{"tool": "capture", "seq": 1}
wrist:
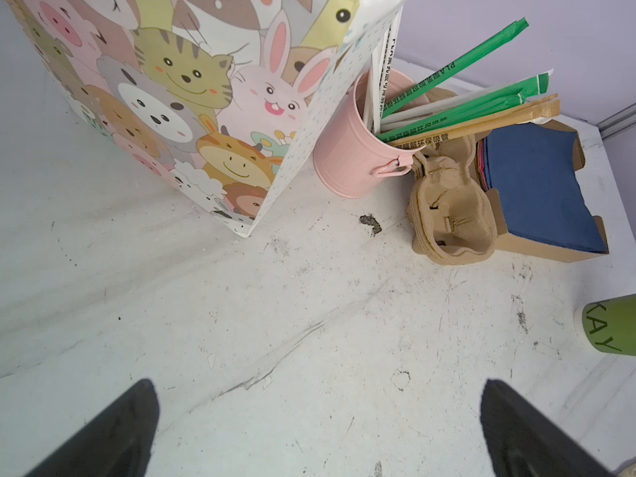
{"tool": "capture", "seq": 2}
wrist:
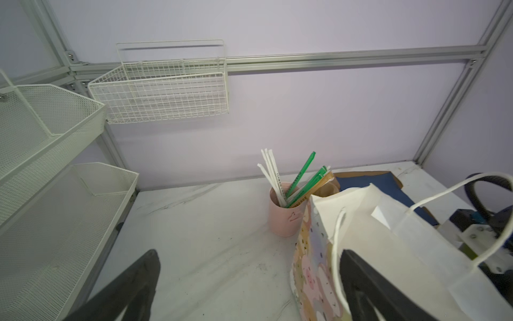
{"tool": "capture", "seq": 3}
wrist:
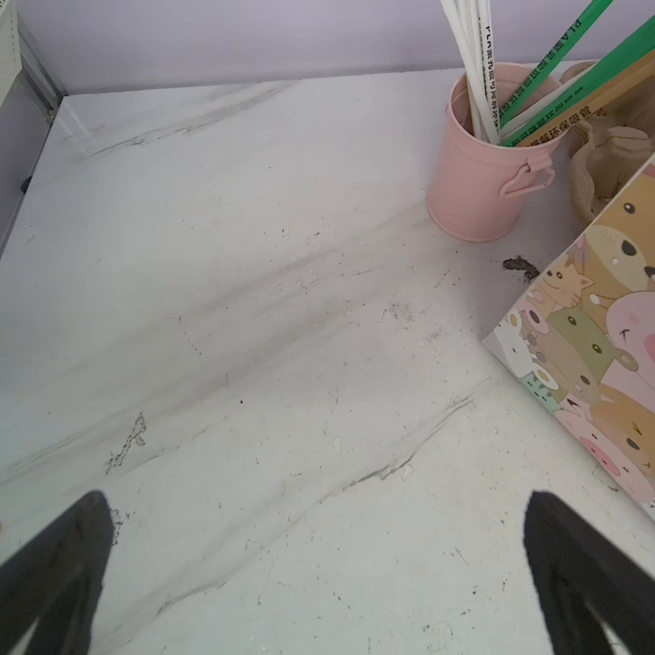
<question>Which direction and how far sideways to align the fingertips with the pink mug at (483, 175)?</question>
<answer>Something like 13.5 cm right.</answer>
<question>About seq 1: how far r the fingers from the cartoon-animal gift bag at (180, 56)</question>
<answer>15.4 cm from the fingertips.</answer>
